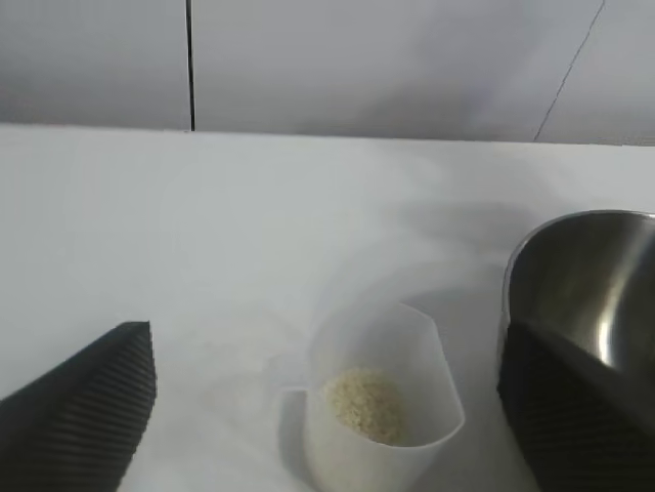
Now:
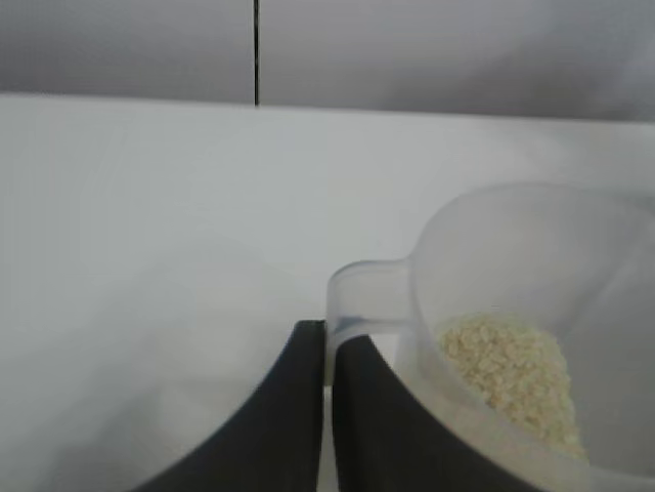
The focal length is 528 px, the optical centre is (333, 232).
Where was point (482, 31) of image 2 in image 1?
[374, 90]
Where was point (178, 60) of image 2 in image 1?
[125, 128]
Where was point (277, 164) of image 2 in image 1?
[215, 213]
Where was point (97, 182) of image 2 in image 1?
[71, 241]
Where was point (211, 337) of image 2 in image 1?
[173, 351]
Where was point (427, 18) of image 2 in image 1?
[329, 83]
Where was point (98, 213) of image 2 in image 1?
[75, 266]
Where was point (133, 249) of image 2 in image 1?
[107, 291]
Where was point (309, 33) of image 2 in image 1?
[234, 99]
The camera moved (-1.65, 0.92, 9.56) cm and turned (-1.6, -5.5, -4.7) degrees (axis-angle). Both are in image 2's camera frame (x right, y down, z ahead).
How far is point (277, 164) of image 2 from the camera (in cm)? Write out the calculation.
Same point in image 1: (215, 213)
Lens distortion: small
Corrected for the turn = (215, 213) rotated by (1.6, 5.5, 4.7) degrees = (270, 191)
Parallax in y = 191 − 164 = 27 px
Pixels from centre = 191 − 232 = -41 px
Depth = (focal length × move down − pixels from centre × move ahead) / parallax = (528 × 0.92 − (-41) × 9.56) / 27 = (485.76 − (-391.96)) / 27 = 877.72 / 27 = 32.5 cm
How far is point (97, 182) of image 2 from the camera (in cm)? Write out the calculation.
Same point in image 1: (71, 241)
Lens distortion: small
Corrected for the turn = (71, 241) rotated by (1.6, 5.5, 4.7) degrees = (132, 208)
Parallax in x = 132 − 97 = 35 px
Pixels from centre = 132 − 333 = -201 px
Depth = (focal length × move right − pixels from centre × move ahead) / parallax = (528 × (-1.65) − (-201) × 9.56) / 35 = (-871.2 − (-1921.56)) / 35 = 1050.36 / 35 = 30.0 cm
